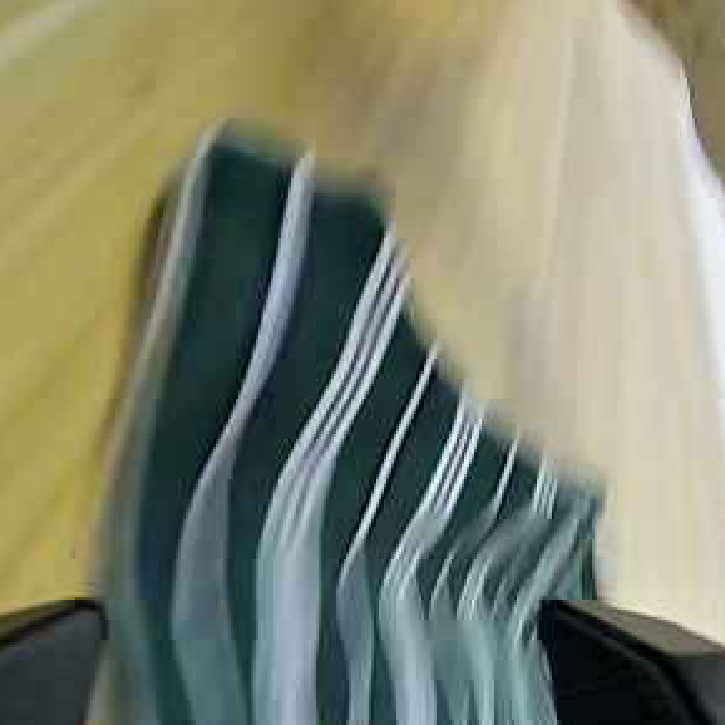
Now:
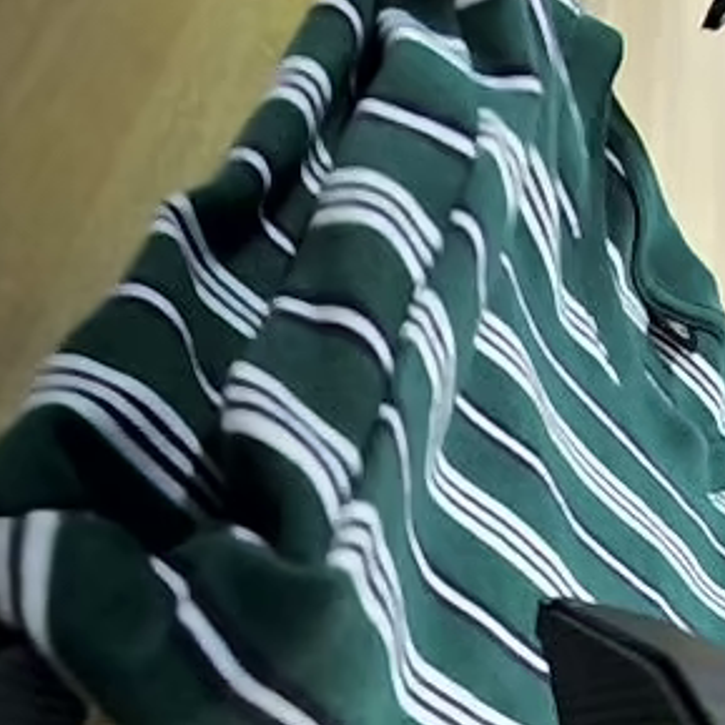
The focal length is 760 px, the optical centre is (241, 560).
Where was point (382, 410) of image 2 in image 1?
moved
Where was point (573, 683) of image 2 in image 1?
on the gripper
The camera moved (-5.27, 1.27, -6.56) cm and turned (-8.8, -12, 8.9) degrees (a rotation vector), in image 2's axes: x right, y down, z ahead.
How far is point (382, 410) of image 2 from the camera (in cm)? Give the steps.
In image 1: it moved, so can't triangulate
Depth by eye ~ 11.5 cm
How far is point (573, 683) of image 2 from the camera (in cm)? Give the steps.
In image 1: it moves with the camera, so can't triangulate
Depth by eye ~ 8.8 cm
